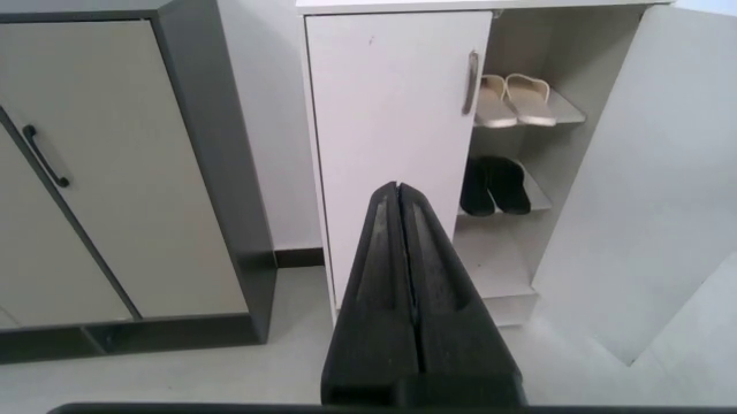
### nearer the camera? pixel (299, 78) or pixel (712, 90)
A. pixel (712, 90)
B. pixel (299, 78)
A

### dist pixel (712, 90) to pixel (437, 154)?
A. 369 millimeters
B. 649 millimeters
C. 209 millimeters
A

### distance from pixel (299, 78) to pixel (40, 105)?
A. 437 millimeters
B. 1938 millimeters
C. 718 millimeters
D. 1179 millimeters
A

